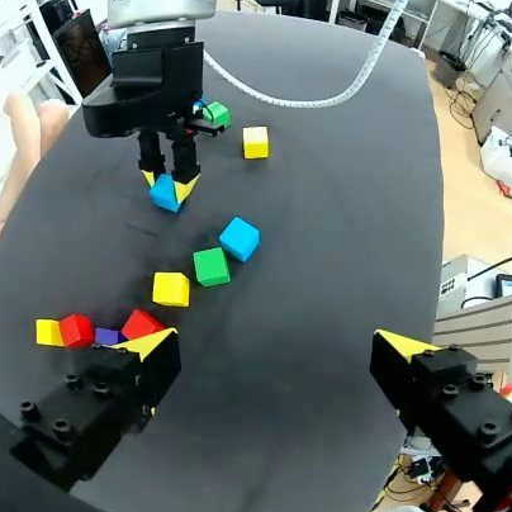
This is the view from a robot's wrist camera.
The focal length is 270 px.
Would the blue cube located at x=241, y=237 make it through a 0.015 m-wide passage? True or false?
False.
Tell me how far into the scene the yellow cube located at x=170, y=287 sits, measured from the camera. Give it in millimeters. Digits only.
245
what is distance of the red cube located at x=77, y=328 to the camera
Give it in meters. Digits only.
0.220
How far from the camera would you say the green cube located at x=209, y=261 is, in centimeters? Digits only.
25.7
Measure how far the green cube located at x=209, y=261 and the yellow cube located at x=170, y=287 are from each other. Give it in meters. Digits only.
0.047
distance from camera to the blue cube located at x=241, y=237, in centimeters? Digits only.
26.7
